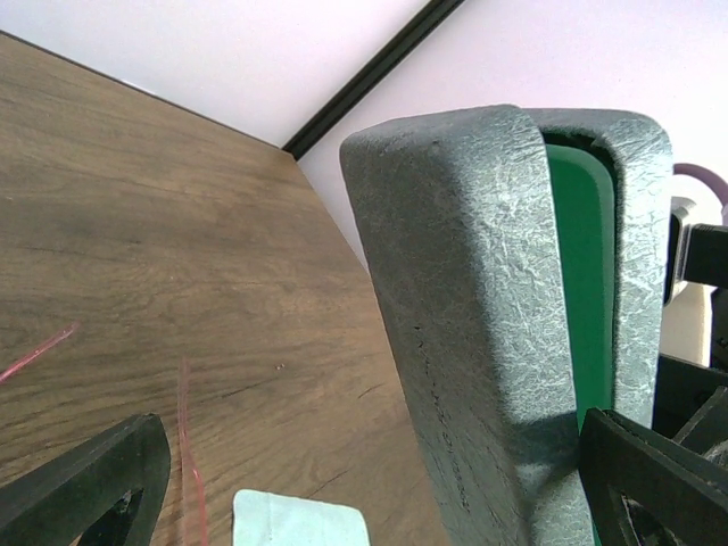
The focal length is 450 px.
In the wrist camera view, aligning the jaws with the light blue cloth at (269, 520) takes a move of 7.3 cm left and 22.3 cm down.
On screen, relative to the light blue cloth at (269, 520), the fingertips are higher.
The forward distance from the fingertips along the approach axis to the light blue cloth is 14.5 cm.
